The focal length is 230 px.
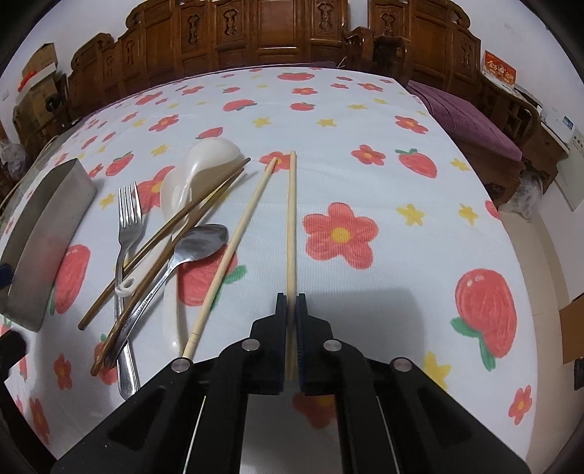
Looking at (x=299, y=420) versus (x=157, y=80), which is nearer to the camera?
(x=299, y=420)

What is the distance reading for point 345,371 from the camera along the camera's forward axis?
0.06m

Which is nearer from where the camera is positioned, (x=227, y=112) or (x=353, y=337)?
(x=353, y=337)

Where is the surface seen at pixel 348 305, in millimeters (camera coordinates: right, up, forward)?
(35, -36, 130)

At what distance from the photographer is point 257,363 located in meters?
0.07

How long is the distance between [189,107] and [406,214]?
37.7cm

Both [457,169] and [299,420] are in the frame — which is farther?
[457,169]

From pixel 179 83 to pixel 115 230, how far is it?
531 mm

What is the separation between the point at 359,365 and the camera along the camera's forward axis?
0.07 meters

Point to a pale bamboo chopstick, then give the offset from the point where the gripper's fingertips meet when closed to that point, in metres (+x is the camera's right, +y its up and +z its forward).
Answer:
(291, 226), offset (-0.001, 0.051, 0.034)

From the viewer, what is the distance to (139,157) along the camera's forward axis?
233 millimetres

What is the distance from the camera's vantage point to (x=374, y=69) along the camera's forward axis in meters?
0.49

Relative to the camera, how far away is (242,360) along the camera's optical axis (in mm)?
69

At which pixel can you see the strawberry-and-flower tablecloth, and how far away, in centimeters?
(419, 219), 16.5 centimeters

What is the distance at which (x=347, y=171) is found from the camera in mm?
196

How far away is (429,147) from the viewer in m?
0.23

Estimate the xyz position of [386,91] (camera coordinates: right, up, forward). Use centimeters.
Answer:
(19.4, 31.4, 34.6)

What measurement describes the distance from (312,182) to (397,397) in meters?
0.17

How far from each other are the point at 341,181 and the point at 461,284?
134 mm
